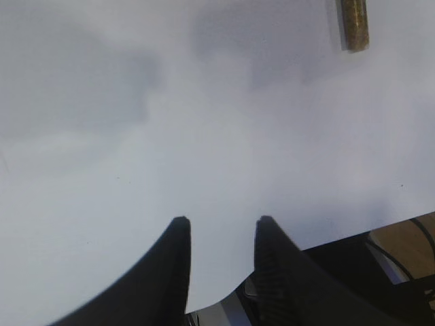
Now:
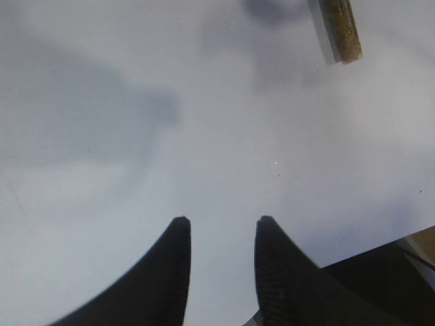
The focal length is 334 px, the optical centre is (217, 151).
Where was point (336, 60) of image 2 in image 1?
[342, 48]
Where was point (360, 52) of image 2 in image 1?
[367, 43]
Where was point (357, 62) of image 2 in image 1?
[364, 52]
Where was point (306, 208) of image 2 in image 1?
[293, 192]
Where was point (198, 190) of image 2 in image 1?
[190, 165]
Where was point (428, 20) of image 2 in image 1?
[433, 20]
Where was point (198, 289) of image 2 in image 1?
hidden
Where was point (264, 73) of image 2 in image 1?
[271, 51]
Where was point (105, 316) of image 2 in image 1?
on the gripper
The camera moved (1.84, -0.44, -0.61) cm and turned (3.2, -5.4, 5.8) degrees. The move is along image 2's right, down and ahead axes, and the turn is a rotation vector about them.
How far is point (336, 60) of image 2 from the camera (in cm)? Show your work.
In image 1: (342, 48)
Lens distortion: small
With the camera's turn undone = (342, 48) rotated by (-3.2, 5.4, -5.8) degrees = (366, 51)
Disparity in x = 366 - 336 = 30 px
Pixels from centre = 366 - 217 = 149 px
Depth = (focal length * move right - pixels from centre * move ahead) / disparity = (334 * 1.84 - 149 * (-0.61)) / 30 = (614.56 - (-90.89)) / 30 = 705.45 / 30 = 23.5 cm
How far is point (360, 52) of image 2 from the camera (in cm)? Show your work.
In image 1: (367, 43)
Lens distortion: small
With the camera's turn undone = (367, 43) rotated by (-3.2, 5.4, -5.8) degrees = (392, 42)
Disparity in x = 392 - 360 = 32 px
Pixels from centre = 392 - 217 = 175 px
Depth = (focal length * move right - pixels from centre * move ahead) / disparity = (334 * 1.84 - 175 * (-0.61)) / 32 = (614.56 - (-106.75)) / 32 = 721.31 / 32 = 22.5 cm
